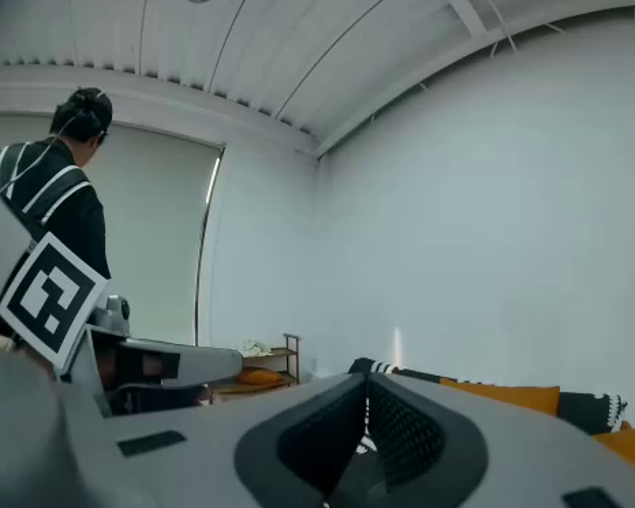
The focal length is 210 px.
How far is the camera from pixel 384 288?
51.11 inches

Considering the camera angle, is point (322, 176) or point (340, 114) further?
point (322, 176)

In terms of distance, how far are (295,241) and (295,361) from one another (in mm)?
1093

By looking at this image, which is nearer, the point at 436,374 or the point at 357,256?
the point at 436,374

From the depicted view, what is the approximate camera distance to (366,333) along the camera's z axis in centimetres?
136.2

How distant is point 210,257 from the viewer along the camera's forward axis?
1.640 metres

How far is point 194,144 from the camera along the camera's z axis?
1.752 metres

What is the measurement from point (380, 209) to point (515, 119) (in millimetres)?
1051

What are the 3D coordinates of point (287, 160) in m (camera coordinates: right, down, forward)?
(-0.337, -0.973, 2.125)

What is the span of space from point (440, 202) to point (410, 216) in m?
0.216

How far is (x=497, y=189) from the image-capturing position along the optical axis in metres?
0.769

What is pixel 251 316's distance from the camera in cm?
170.1

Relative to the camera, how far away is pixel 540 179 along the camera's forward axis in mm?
587

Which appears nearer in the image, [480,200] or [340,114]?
[480,200]

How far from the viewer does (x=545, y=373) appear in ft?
1.424

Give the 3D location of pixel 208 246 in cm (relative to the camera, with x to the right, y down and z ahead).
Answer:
(-87.8, -6.6, 164.1)

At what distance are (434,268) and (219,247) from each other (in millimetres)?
1596

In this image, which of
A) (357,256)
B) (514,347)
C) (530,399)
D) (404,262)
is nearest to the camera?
(530,399)

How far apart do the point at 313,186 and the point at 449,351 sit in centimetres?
199.5

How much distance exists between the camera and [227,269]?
5.521 feet

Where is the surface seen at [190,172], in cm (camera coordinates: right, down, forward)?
(-112.9, -70.5, 171.0)

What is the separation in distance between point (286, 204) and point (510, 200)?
181.1 cm

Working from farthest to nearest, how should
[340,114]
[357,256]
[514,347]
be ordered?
[340,114]
[357,256]
[514,347]
